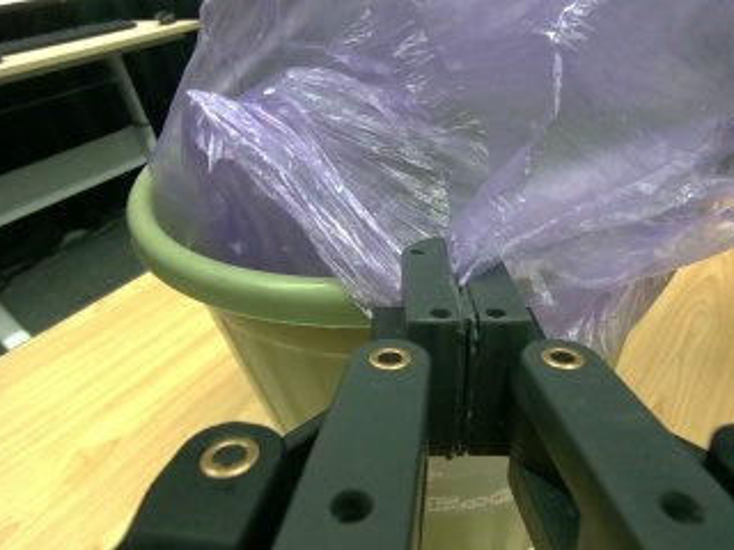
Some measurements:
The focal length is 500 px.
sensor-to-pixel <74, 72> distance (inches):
72.8
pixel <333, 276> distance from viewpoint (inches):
4.9
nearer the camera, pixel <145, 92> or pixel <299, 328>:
pixel <299, 328>
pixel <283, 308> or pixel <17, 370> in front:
pixel <283, 308>
